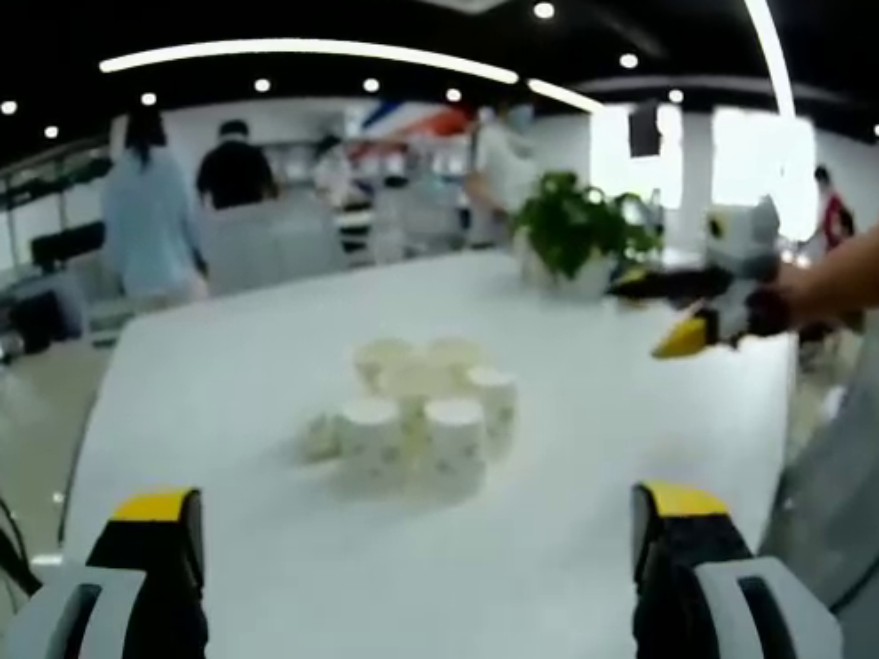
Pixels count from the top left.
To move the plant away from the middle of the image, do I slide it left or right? right
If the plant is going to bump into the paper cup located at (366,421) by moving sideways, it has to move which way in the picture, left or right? left
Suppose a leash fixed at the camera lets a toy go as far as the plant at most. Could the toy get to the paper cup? yes
